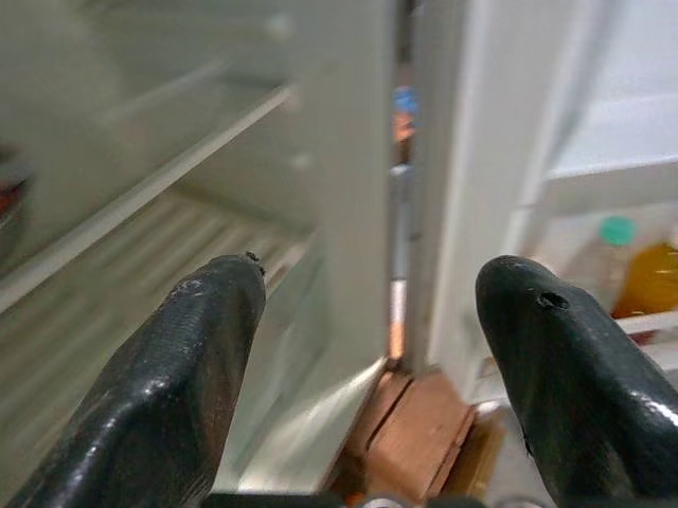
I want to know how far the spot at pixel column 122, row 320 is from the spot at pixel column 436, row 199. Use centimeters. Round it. I'd say 31cm.
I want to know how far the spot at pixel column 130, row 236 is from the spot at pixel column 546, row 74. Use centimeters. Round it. I'd say 43cm.
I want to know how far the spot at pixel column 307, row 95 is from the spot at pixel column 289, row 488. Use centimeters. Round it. I'd say 44cm.
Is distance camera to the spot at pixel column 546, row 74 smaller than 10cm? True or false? False
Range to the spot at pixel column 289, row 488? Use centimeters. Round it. 51cm or so.
